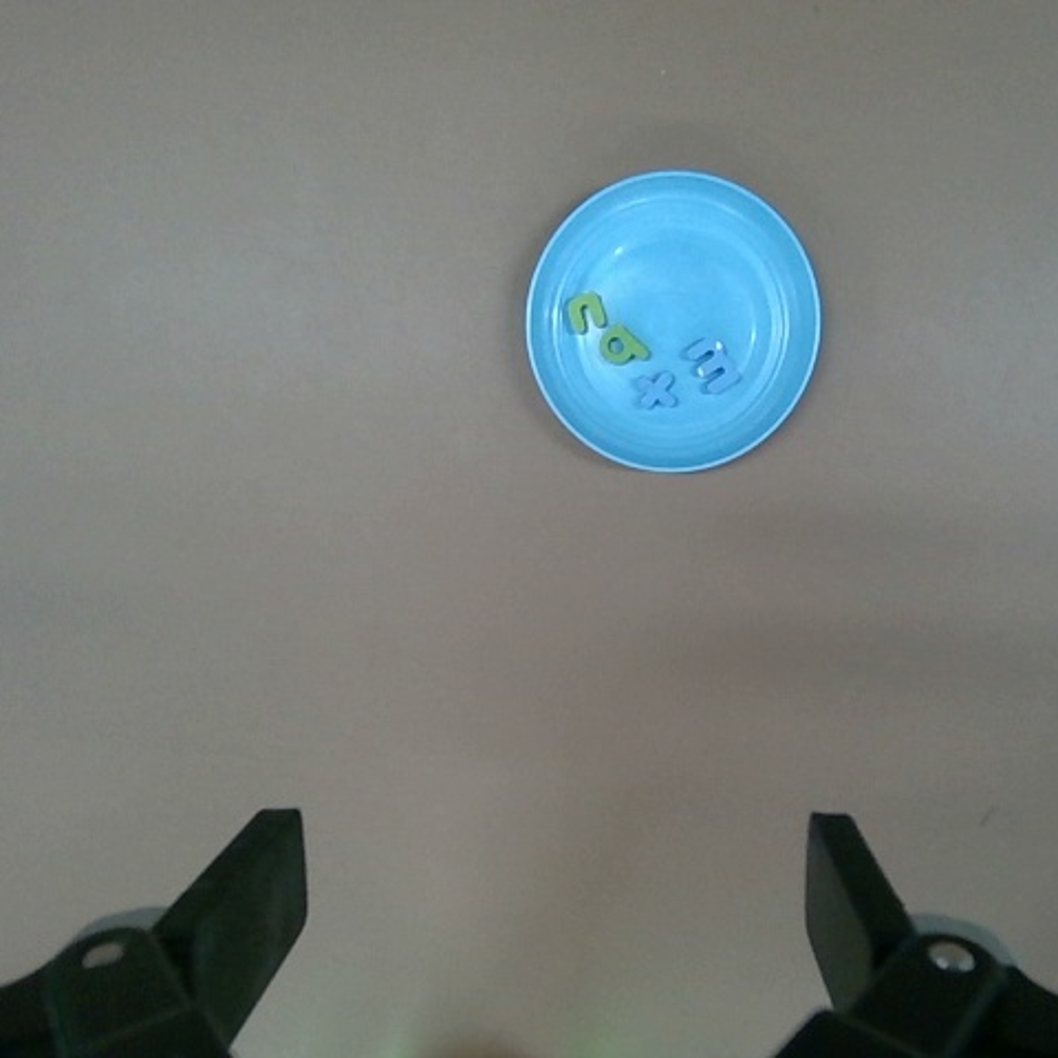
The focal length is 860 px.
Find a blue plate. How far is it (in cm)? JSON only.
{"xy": [673, 296], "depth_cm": 59.4}
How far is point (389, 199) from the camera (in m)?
0.582
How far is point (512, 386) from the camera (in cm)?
60.3
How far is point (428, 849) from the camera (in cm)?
65.6
